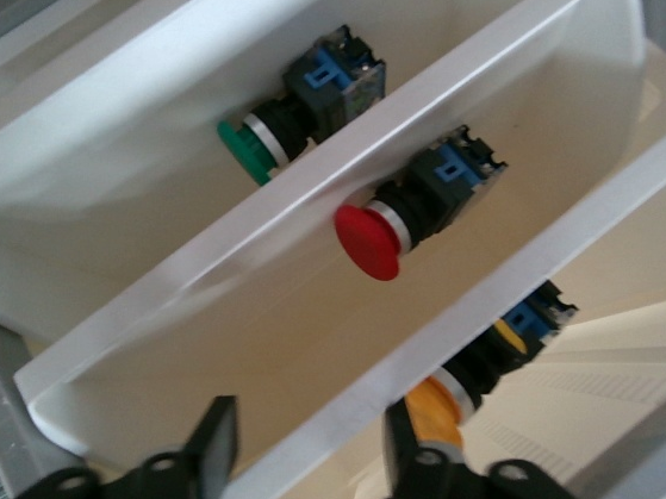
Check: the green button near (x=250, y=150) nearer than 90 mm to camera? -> No
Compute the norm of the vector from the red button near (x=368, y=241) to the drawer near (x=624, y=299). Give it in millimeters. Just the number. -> 203
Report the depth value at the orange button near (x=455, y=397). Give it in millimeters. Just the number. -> 156
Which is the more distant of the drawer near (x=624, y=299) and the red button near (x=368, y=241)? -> drawer
